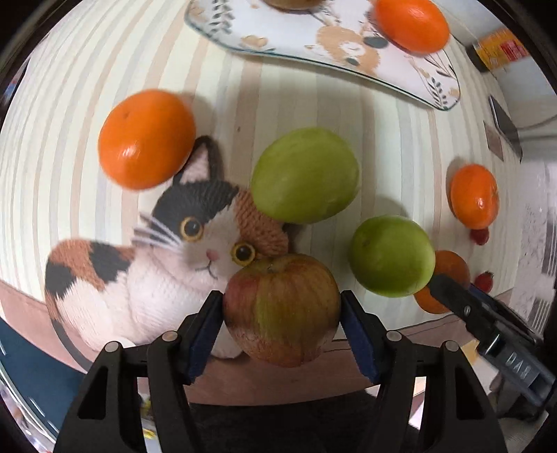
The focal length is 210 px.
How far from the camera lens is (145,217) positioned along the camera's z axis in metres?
0.13

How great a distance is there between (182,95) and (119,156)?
0.07 metres

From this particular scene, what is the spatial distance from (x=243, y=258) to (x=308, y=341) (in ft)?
0.24

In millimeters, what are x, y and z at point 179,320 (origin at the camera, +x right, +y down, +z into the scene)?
(-75, 62, 137)

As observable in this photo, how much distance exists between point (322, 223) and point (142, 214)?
12.5 cm

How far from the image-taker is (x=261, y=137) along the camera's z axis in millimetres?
132

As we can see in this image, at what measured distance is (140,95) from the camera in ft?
0.26

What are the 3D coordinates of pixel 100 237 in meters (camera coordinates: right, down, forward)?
(-0.137, 0.001, 0.120)

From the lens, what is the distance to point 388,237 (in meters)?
0.11

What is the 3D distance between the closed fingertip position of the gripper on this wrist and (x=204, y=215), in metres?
0.07

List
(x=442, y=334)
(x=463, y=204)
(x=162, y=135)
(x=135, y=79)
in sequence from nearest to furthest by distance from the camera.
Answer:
(x=162, y=135) < (x=135, y=79) < (x=463, y=204) < (x=442, y=334)

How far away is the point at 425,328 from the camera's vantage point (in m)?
0.18

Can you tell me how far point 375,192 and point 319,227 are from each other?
53 millimetres

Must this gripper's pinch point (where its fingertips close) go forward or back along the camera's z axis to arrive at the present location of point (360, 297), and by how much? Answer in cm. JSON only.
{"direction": "forward", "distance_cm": 2.6}

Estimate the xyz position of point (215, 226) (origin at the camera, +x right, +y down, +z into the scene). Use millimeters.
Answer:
(-42, -7, 134)

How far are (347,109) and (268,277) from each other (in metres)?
0.14

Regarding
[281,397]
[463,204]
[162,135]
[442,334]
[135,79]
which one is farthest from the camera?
[442,334]

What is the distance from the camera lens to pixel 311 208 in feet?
0.33

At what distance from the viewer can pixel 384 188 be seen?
149 mm

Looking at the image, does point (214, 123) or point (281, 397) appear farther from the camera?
point (281, 397)

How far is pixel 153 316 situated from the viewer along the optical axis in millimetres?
134

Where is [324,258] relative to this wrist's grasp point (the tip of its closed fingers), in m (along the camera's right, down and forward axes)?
(0.031, -0.020, 0.018)

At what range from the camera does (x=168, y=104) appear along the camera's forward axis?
0.279 ft

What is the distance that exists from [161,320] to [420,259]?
0.18 metres

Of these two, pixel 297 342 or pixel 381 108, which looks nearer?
pixel 297 342

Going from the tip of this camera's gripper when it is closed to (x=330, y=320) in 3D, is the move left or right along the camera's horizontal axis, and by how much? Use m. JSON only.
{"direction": "right", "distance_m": 0.024}

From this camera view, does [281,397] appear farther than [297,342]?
Yes
